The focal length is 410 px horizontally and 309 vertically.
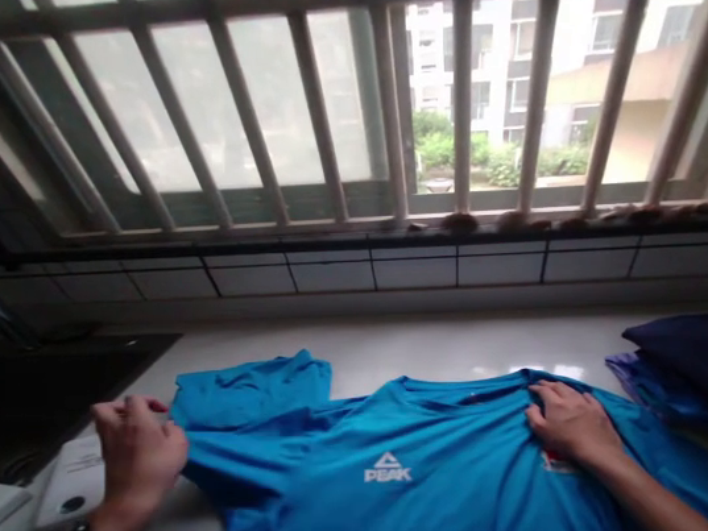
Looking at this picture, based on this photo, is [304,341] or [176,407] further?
[304,341]

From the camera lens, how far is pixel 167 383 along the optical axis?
25.15 inches

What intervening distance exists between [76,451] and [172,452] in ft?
0.654

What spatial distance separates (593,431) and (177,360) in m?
0.649

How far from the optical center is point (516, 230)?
68.4cm

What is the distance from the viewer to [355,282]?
2.554 ft

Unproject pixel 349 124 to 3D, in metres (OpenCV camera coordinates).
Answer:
(-0.001, -0.303, 0.803)

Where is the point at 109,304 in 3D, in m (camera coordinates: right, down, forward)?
(-0.461, 0.105, 0.852)

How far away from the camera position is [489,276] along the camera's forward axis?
28.84 inches

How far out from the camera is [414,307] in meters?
0.774

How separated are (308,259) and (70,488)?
52.6 cm

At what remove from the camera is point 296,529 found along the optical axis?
336 millimetres

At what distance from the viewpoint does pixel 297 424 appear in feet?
1.569

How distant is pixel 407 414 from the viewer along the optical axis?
0.471 m

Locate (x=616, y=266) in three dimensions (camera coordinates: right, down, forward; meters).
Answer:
(0.456, -0.002, 0.692)

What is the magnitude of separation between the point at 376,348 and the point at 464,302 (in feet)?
0.661

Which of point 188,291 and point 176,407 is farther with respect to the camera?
point 188,291

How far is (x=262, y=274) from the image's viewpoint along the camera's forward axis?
0.794 meters

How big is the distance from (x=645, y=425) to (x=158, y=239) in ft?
2.716

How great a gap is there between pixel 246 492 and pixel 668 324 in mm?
562

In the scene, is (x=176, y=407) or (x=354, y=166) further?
(x=354, y=166)
